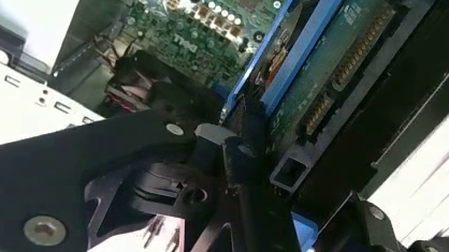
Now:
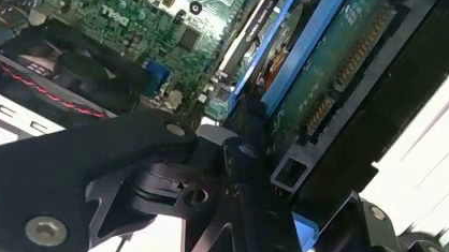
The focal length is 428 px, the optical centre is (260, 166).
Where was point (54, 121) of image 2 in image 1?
hidden
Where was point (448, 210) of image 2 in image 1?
out of view
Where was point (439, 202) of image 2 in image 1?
out of view
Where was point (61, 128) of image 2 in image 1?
hidden
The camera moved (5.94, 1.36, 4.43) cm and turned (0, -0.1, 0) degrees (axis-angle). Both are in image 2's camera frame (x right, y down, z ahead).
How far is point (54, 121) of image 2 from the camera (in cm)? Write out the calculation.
Same point in image 1: hidden, so can't triangulate
Depth by eye ≈ 28.7 cm
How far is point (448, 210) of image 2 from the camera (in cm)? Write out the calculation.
Same point in image 1: out of view, so can't triangulate
Depth by eye ≈ 52.6 cm
